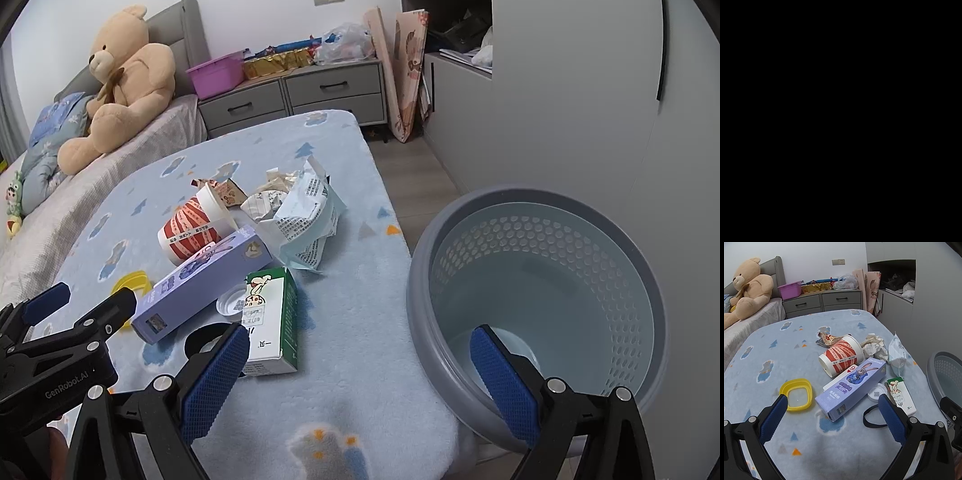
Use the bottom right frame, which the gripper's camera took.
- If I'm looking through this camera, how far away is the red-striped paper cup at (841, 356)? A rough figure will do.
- It's 22 cm away.
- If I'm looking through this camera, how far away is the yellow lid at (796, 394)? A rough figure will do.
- It's 22 cm away.
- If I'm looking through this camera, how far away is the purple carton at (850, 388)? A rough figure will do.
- It's 18 cm away.
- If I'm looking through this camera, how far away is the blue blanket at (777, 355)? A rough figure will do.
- It's 32 cm away.
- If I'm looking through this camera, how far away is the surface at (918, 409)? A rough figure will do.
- It's 18 cm away.
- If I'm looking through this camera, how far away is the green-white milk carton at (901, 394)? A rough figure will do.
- It's 18 cm away.
